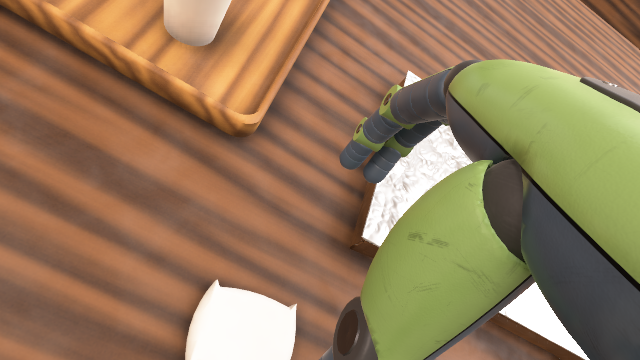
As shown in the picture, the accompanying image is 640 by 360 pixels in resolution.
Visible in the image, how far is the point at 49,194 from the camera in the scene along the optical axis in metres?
0.308

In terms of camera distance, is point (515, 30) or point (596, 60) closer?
point (515, 30)

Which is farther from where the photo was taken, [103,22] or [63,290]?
[103,22]

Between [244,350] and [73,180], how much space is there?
20.0 cm

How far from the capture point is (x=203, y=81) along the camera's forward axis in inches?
16.11

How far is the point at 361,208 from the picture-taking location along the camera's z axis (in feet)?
1.407

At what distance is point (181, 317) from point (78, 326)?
7.2cm

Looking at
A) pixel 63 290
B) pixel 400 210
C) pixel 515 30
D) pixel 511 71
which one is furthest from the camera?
pixel 515 30

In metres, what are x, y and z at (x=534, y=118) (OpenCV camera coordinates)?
(0.043, -0.012, 0.077)

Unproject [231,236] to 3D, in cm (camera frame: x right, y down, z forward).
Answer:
(-8.3, 5.3, 36.0)

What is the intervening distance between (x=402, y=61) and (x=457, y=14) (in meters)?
0.247

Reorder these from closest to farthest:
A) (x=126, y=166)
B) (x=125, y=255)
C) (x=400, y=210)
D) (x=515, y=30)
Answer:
(x=125, y=255), (x=126, y=166), (x=400, y=210), (x=515, y=30)

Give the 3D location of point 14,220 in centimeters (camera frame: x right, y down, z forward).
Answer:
(-23.2, 3.1, 29.0)

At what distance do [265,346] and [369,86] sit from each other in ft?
1.214

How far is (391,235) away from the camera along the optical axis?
93 millimetres

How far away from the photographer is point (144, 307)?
0.997 ft

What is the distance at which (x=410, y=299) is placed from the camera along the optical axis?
0.281 feet

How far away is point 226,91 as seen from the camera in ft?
1.368

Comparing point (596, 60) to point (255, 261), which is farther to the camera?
point (596, 60)

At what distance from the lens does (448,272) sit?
0.260ft

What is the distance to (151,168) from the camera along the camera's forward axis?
0.354 m

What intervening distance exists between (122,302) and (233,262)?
93 millimetres

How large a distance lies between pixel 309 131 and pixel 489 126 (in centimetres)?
37.6
